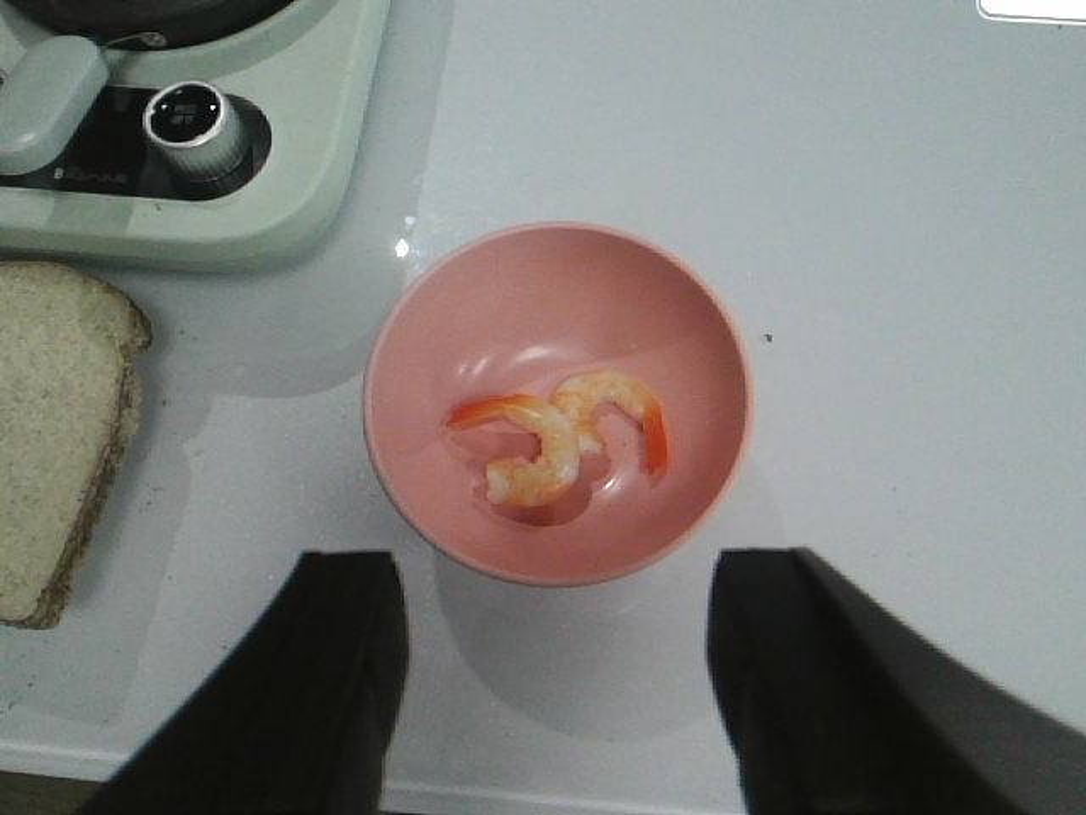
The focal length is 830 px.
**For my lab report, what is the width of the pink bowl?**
13.5 cm

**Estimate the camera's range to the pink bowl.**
34.1 cm

